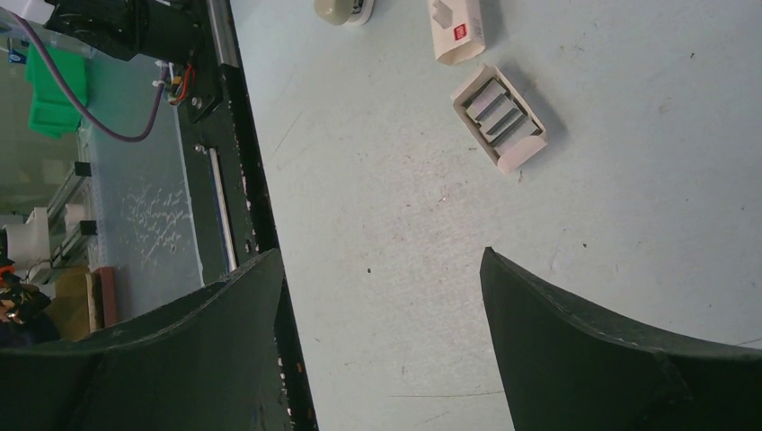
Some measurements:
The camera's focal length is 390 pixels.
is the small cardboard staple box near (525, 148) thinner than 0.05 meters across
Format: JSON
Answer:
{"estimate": true}
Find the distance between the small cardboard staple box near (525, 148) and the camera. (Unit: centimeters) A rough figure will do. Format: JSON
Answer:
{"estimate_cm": 22}
